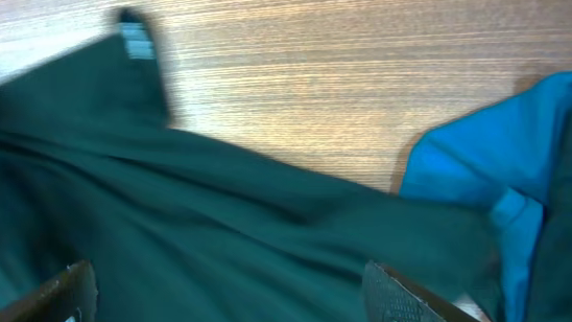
gripper has to go left to reach the blue fabric seen at column 480, row 164?
Options: No | Yes
Answer: No
How long is a straight line from the fingertips to the cloth seen at column 230, row 238?
Options: 64.8 centimeters | 100.6 centimeters | 41.7 centimeters | 26.9 centimeters
Answer: 26.9 centimeters
